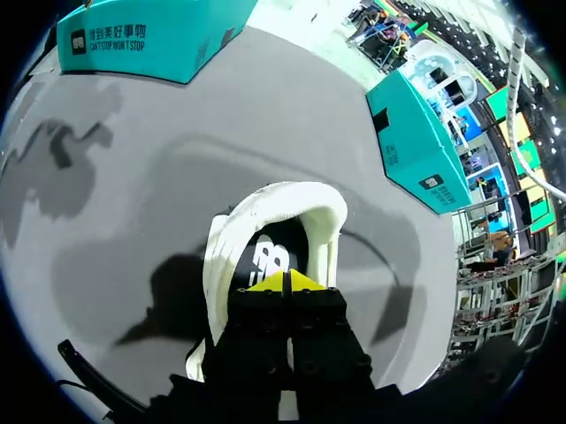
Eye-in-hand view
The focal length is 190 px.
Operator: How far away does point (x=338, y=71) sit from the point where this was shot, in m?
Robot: It's roughly 0.435 metres from the lens.
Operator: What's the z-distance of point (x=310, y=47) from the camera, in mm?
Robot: It's about 2140 millimetres away.
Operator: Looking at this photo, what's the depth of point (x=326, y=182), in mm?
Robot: Around 265 millimetres.
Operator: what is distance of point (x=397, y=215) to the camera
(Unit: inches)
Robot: Somewhere near 13.2 inches.
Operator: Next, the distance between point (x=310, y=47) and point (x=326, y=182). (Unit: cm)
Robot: I'd say 305.8 centimetres.
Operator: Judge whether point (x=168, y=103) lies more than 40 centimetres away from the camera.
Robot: No
